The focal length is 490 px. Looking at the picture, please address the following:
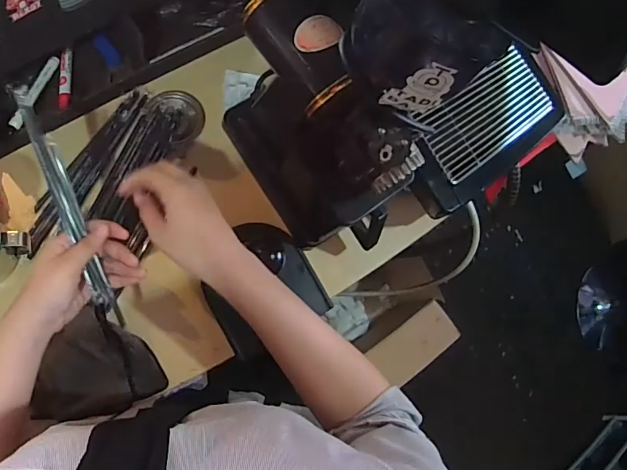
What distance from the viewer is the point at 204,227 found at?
1.402ft

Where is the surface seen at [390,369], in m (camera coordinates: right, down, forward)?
(0.236, 0.380, 1.350)

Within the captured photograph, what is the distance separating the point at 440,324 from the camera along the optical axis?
135.9 cm

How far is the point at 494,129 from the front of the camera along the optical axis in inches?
23.08

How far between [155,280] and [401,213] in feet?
0.998

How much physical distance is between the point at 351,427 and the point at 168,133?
0.380m

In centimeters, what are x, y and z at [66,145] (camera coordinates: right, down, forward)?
(-28.7, -10.4, 51.4)

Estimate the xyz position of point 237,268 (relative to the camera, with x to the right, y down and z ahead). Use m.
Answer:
(-0.067, 0.030, 0.430)

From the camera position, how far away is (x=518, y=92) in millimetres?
620

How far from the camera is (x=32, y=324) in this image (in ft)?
1.233

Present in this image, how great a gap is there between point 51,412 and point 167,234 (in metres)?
0.244

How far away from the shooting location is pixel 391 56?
325 mm

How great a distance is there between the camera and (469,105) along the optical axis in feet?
1.904

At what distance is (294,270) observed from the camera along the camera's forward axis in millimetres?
565

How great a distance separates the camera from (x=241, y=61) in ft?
1.979
